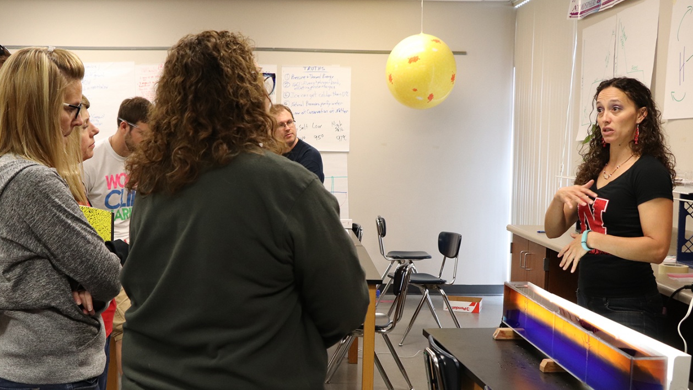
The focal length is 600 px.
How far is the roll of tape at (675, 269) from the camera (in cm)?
233.2
